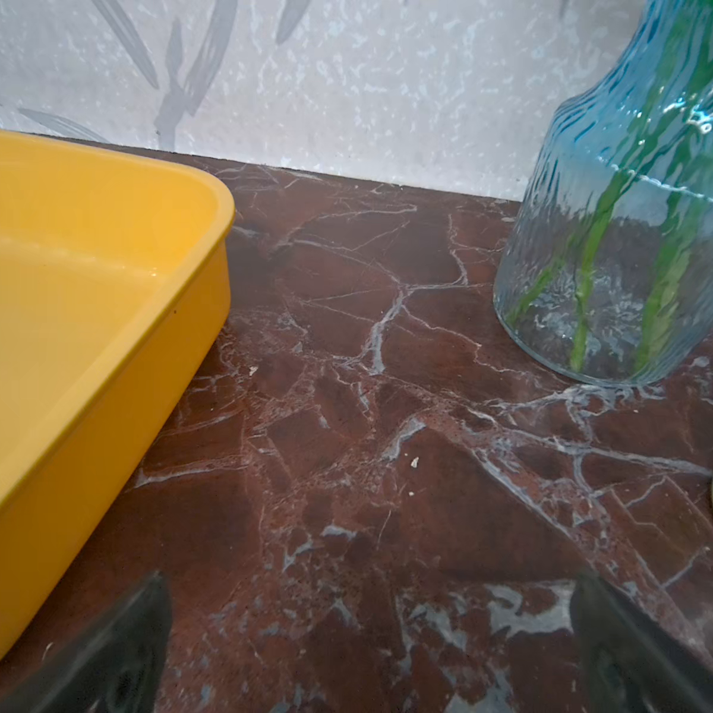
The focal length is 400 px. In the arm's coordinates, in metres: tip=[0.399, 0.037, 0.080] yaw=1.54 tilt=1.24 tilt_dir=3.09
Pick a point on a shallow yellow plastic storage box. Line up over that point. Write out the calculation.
Shallow yellow plastic storage box: at (22, 290)
Going straight down, the gripper lands at: (357, 656)
Error right in the picture ≈ -0.216 m
Error up in the picture ≈ 0.171 m
Picture right, in the arm's axes = (cos(yaw), sin(yaw)) = (cos(1.54), sin(1.54)) = (0.031, 1.000)
Picture up, in the arm's axes = (-sin(yaw), cos(yaw)) = (-1.000, 0.031)
Move = error right · picture right + error up · picture up = -0.216 · (0.031, 1.000) + 0.171 · (-1.000, 0.031) = (-0.178, -0.211) m
Target = tip + move = (0.399, 0.037) + (-0.178, -0.211) = (0.221, -0.174) m
Length of the move = √((-0.178)² + (-0.211)²) = 0.276 m
Already lined up (within 0.02 m)? 0.276 ≥ 0.02, so no
